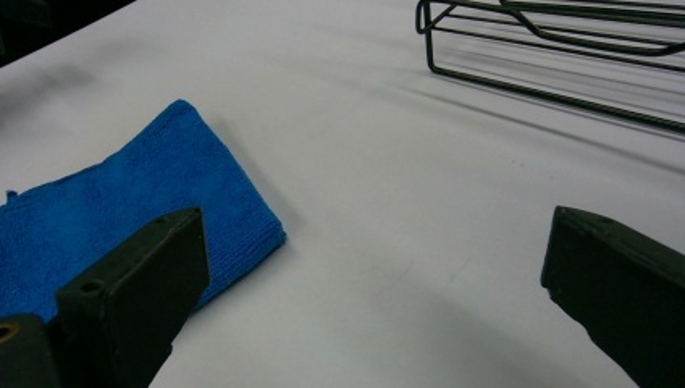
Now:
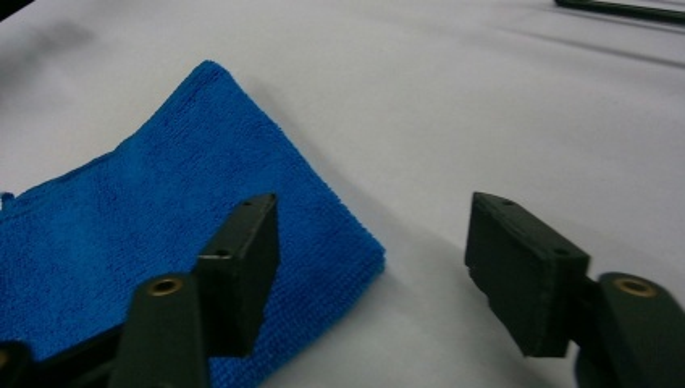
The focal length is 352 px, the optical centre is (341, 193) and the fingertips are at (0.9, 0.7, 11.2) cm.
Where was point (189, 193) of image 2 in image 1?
[156, 191]
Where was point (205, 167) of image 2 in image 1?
[170, 174]
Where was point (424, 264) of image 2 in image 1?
[315, 238]
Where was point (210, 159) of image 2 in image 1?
[175, 168]
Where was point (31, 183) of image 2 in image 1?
[32, 185]
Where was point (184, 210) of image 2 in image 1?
[151, 203]
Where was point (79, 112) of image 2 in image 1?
[77, 134]
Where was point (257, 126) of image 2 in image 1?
[211, 146]
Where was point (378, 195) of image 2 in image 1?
[291, 195]
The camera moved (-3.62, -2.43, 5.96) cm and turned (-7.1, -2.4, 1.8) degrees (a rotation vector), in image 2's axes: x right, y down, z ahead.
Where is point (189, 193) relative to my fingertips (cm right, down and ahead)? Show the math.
Match in image 1: (156, 191)
Lens distortion: small
Corrected for the turn = (156, 191) rotated by (7.1, 2.4, -1.8) degrees = (173, 153)
Shift in y = 153 - 193 = -40 px
Pixels from centre = 153 - 193 = -40 px
Depth = (focal length * move down - pixels from centre * move ahead) / shift = (352 * (-2.43) - (-40) * 5.96) / (-40) = (-855.36 - (-238.4)) / (-40) = -616.96 / (-40) = 15.4 cm
Right of the camera = (x - centre x) * depth / focal length = (189 - 341) * 15.4 / 352 = -6.7 cm
Down from the camera = (y - centre y) * depth / focal length = (193 - 193) * 15.4 / 352 = 0.0 cm
From the fingertips = (right, down, depth) - fingertips = (-6.7, 0.0, 15.4) - (0.9, 0.7, 11.2) = (-7.6, -0.7, 4.2) cm
Would closing now pinch that exact spot? no
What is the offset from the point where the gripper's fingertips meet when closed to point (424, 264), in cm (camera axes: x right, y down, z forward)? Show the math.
Match in image 1: (315, 238)
Lens distortion: small
Corrected for the turn = (315, 238) rotated by (7.1, 2.4, -1.8) degrees = (331, 195)
Shift in x = 331 - 424 = -93 px
Pixels from centre = 331 - 341 = -10 px
Depth = (focal length * move right - pixels from centre * move ahead) / shift = (352 * (-3.62) - (-10) * 5.96) / (-93) = (-1274.24 - (-59.6)) / (-93) = -1214.64 / (-93) = 13.1 cm
Right of the camera = (x - centre x) * depth / focal length = (424 - 341) * 13.1 / 352 = 3.1 cm
Down from the camera = (y - centre y) * depth / focal length = (264 - 193) * 13.1 / 352 = 2.6 cm
From the fingertips = (right, down, depth) - fingertips = (3.1, 2.6, 13.1) - (0.9, 0.7, 11.2) = (2.2, 1.9, 1.9) cm
Would closing now pinch that exact spot? no
